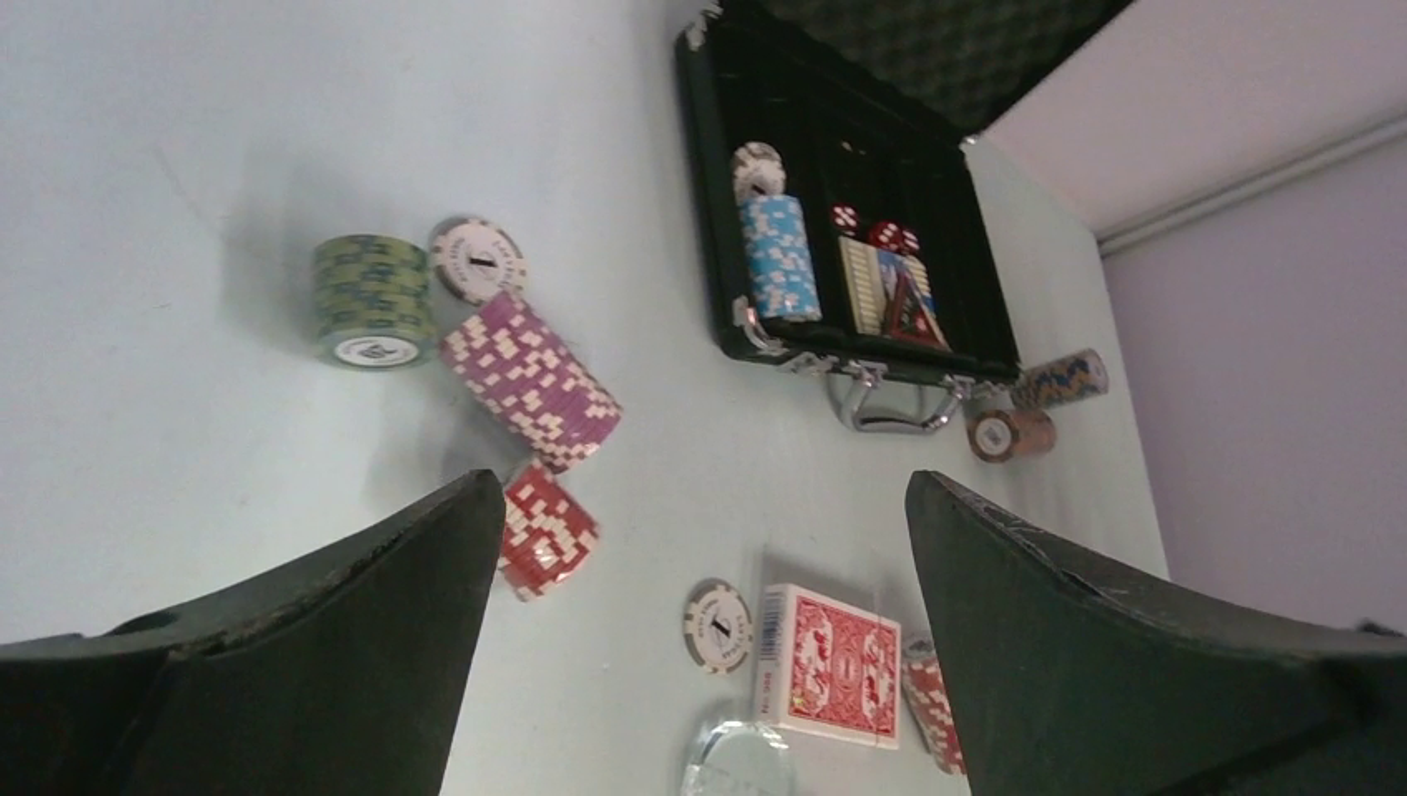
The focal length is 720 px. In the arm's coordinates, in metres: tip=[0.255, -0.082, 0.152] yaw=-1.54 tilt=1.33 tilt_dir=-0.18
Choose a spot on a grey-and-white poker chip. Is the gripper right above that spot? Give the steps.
Grey-and-white poker chip: pixel (715, 614)
Going straight down, the gripper lands at: (434, 565)
Offset right in the picture ≈ 0.133 m
Offset up in the picture ≈ -0.011 m
Picture right, in the arm's axes = (cos(yaw), sin(yaw)) = (cos(-1.54), sin(-1.54)) = (0.031, -1.000)
Picture up, in the arm's axes = (-sin(yaw), cos(yaw)) = (1.000, 0.031)
Move = offset right × picture right + offset up × picture up = 0.133 × (0.031, -1.000) + (-0.011) × (1.000, 0.031) = (-0.007, -0.133) m
Goal = tip + move = (0.255, -0.082) + (-0.007, -0.133) = (0.248, -0.215) m
Length of the move = √((-0.007)² + (-0.133)²) = 0.133 m
Lined up (within 0.02 m)? 0.133 ≥ 0.02, so no
